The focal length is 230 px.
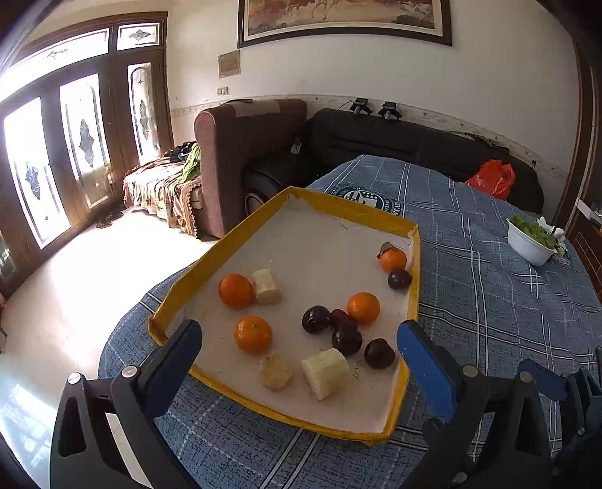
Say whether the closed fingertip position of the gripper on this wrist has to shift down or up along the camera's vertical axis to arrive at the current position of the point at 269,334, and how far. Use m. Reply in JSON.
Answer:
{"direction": "down", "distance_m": 0.040}

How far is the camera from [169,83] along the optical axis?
2.158 m

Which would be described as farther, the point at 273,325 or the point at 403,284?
the point at 403,284

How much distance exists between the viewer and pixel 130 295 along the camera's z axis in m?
1.197

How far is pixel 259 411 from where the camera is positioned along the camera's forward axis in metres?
0.132

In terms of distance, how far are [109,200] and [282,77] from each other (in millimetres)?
2430

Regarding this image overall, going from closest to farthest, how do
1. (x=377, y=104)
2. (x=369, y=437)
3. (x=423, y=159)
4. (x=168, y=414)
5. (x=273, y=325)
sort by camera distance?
(x=369, y=437) < (x=168, y=414) < (x=273, y=325) < (x=423, y=159) < (x=377, y=104)

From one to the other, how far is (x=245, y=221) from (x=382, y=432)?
28.7 centimetres

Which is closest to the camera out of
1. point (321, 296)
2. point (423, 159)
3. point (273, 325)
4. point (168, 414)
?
point (168, 414)

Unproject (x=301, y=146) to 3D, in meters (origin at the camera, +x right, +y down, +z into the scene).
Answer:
(0.011, -0.806, 1.621)

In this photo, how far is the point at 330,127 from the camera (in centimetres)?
149.3

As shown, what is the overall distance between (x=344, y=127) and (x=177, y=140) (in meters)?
2.506

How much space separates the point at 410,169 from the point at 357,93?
1.280 metres

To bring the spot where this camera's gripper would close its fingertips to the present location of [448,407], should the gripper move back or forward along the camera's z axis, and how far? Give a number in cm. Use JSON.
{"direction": "back", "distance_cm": 7.7}

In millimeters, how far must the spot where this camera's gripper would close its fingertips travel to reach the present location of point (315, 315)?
90

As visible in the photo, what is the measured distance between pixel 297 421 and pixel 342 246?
254 mm

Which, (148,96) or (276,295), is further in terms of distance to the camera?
(148,96)

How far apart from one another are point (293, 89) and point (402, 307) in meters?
2.087

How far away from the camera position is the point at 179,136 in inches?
103.03

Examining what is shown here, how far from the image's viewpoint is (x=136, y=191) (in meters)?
1.847

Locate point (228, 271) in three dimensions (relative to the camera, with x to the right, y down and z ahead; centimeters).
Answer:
(-8.9, 2.3, 28.0)

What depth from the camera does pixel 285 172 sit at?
136.4 centimetres

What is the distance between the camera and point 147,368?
65 mm

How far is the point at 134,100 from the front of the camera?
184.9 cm

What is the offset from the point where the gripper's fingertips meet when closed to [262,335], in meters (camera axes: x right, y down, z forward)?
(-0.034, 0.038, 0.064)

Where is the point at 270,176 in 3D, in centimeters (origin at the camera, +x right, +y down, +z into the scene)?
(-17.7, -45.7, 131.6)

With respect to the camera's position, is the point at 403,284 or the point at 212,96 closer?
the point at 403,284
